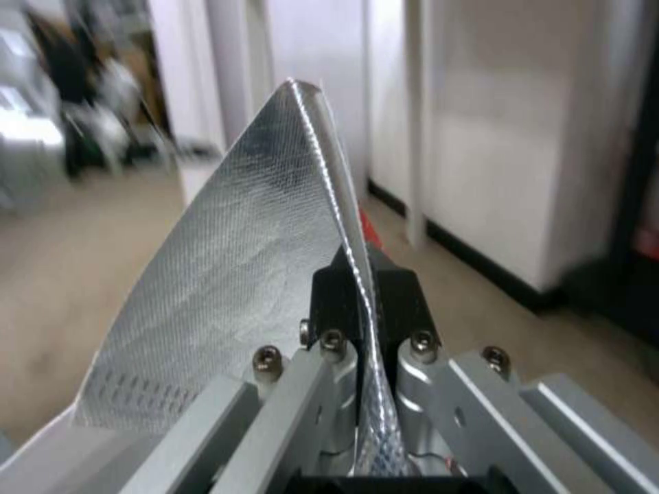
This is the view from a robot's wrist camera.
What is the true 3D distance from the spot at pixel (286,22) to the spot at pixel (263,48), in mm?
Roughly 472 mm in a straight line.
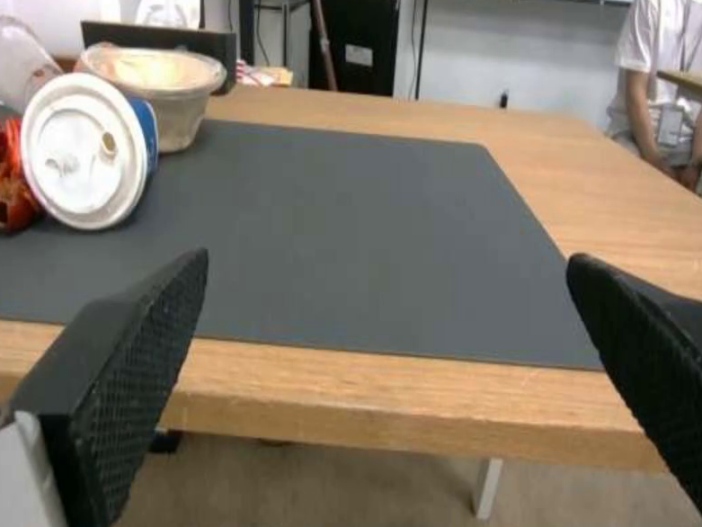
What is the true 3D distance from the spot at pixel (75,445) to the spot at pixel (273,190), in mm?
Roughly 361 mm in a straight line.
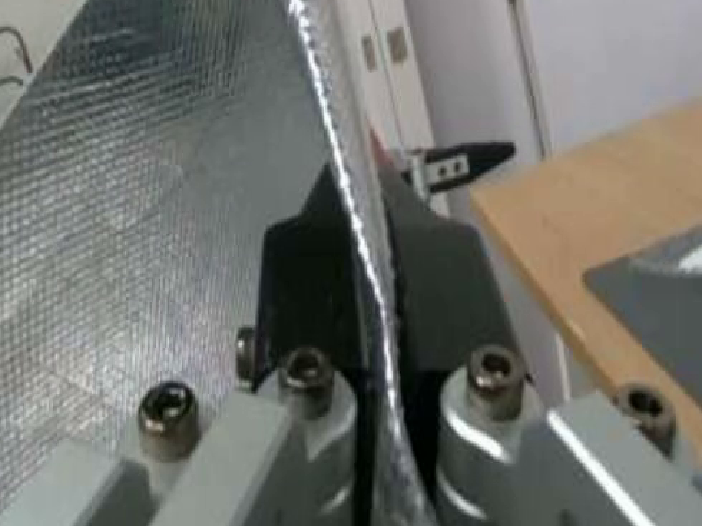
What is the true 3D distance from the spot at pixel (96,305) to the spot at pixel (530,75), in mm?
Roughly 1243 mm in a straight line.
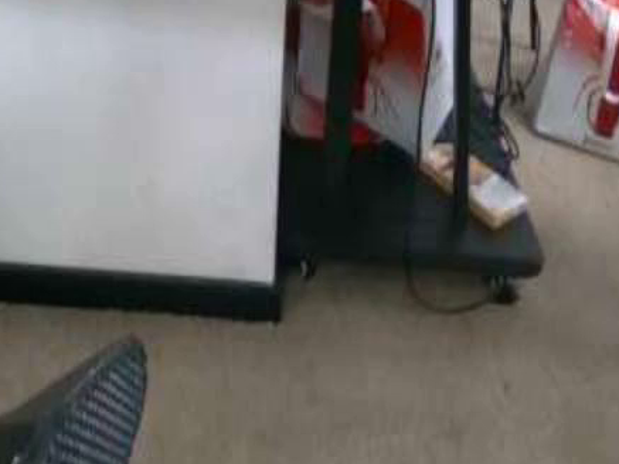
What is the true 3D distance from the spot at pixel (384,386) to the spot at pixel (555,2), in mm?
Roughly 1658 mm in a straight line.
